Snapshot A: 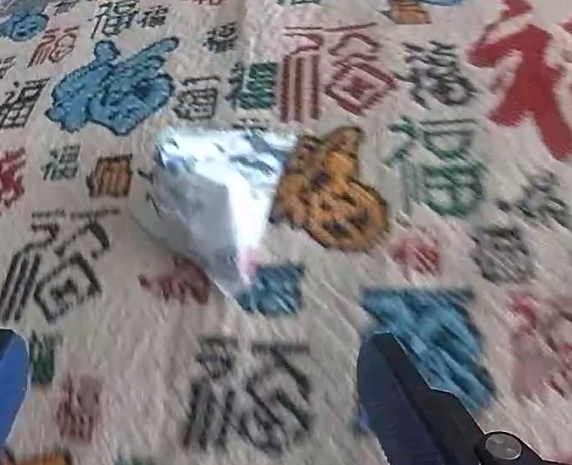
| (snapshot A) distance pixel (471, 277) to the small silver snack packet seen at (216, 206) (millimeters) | 90 |
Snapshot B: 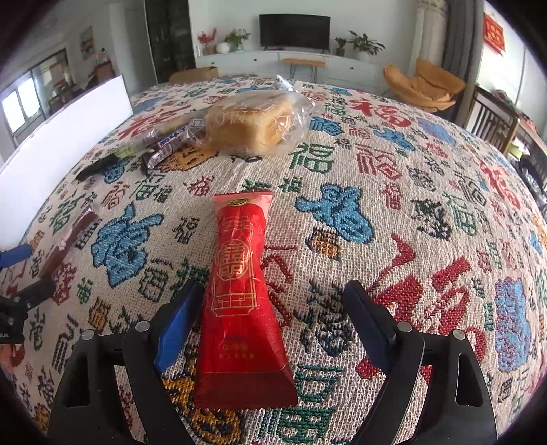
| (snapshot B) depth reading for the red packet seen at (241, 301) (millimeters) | 86 |
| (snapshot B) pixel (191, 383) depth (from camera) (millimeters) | 83 |
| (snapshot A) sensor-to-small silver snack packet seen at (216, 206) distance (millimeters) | 164 |
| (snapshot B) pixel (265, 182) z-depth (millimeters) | 175 |
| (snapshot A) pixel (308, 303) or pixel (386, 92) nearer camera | pixel (308, 303) |
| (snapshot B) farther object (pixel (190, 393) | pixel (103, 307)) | pixel (103, 307) |
